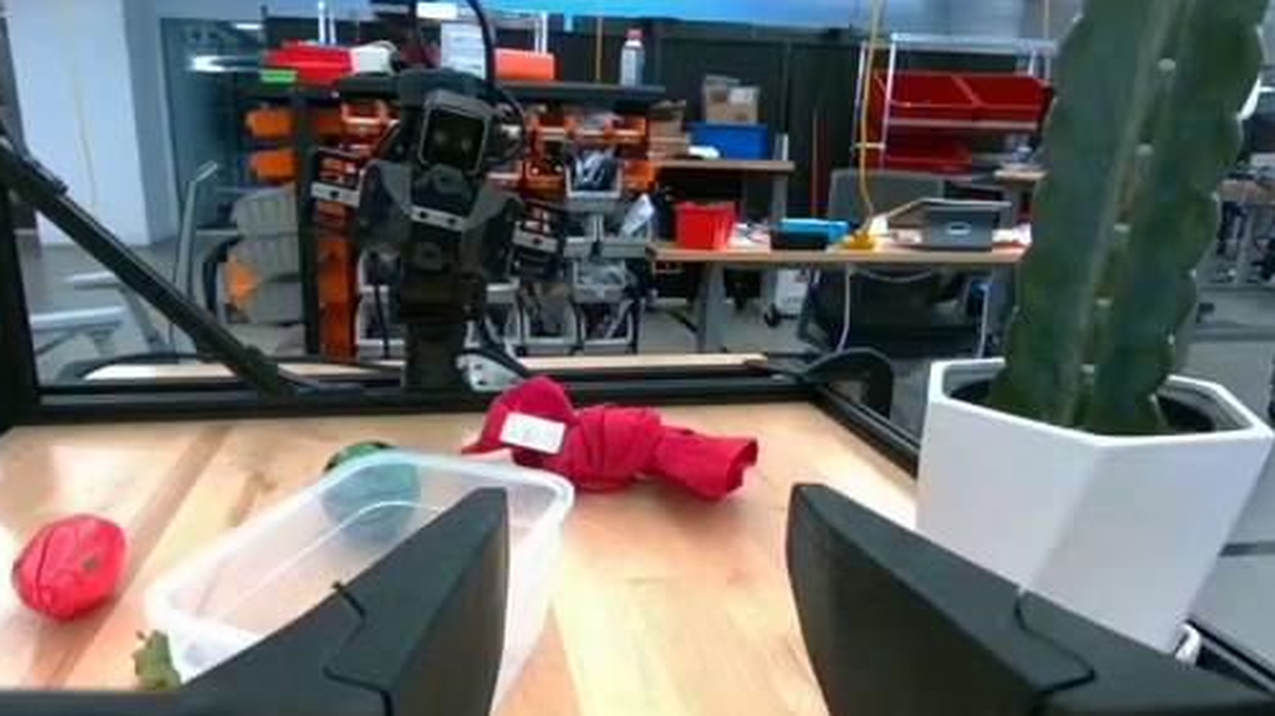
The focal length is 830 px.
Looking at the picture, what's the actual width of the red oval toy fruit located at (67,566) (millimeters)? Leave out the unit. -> 58
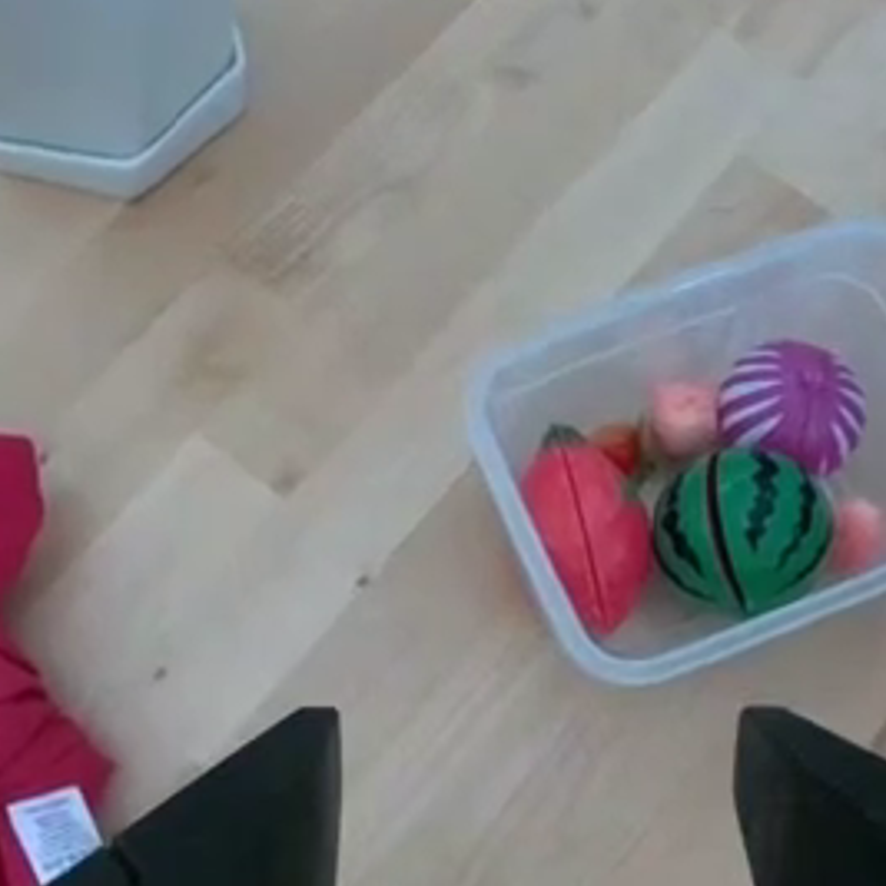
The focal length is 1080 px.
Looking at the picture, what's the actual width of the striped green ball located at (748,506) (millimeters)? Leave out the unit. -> 59
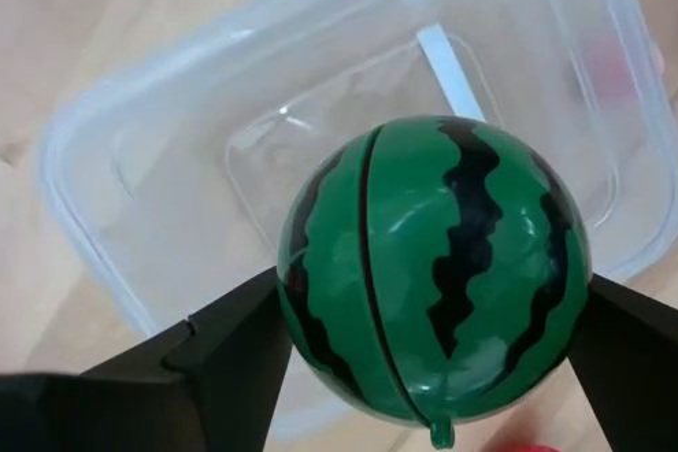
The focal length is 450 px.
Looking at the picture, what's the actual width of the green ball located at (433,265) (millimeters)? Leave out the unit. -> 59
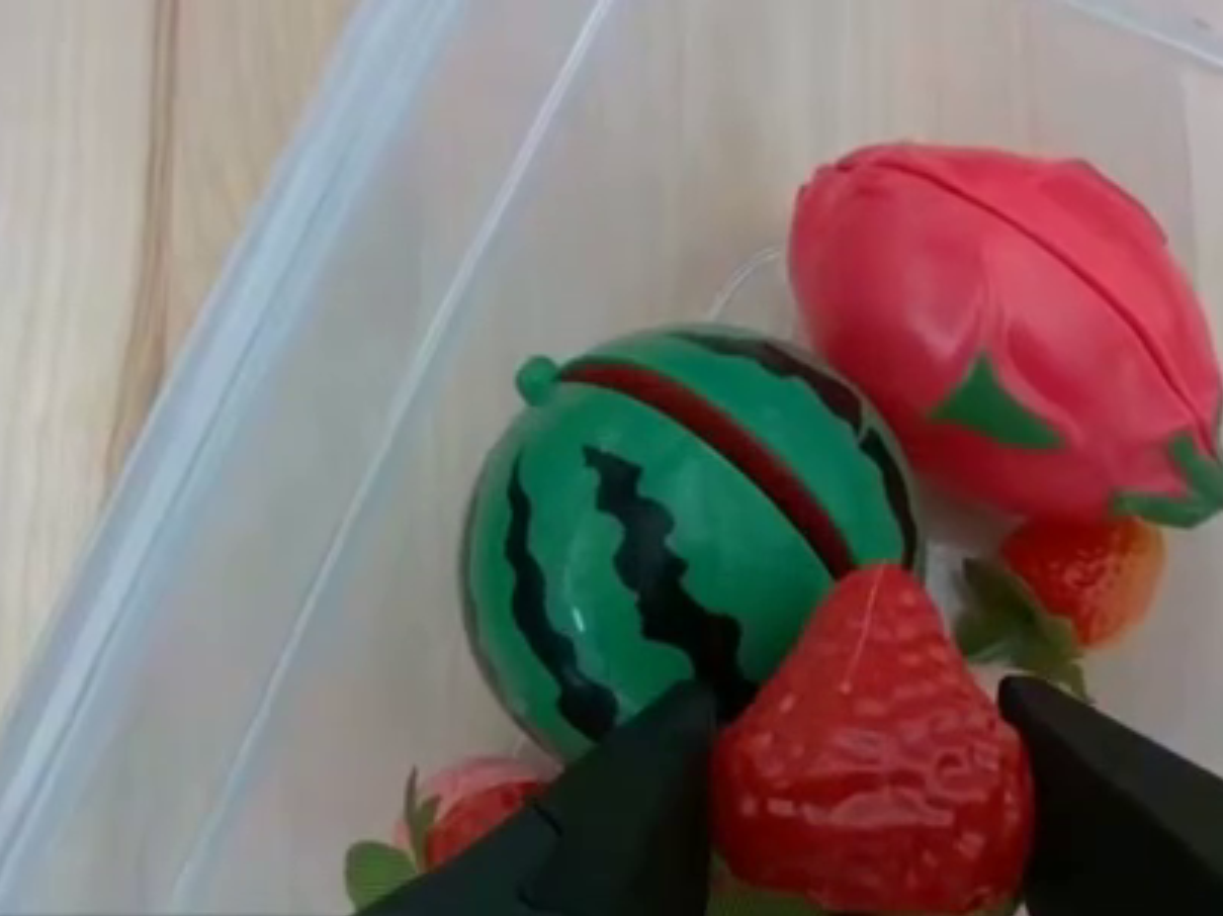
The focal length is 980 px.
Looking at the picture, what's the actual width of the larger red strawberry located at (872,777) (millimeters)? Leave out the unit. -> 28
